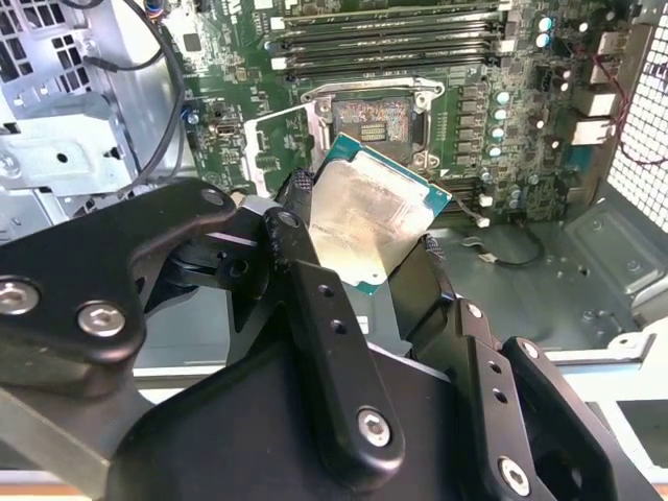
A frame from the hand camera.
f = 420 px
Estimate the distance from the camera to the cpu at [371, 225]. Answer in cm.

14.5 cm.

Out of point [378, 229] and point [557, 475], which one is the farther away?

Point [378, 229].

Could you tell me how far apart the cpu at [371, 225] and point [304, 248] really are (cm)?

4.8 cm.

